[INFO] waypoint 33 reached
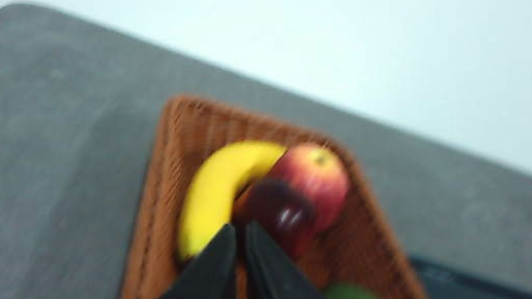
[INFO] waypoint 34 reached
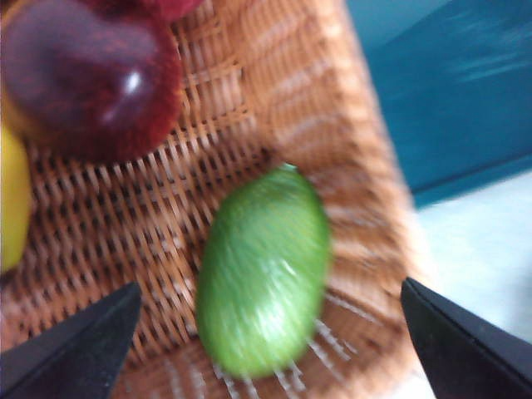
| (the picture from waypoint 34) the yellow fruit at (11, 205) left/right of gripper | Left |
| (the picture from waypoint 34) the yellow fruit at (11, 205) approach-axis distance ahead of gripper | 2.7 centimeters |
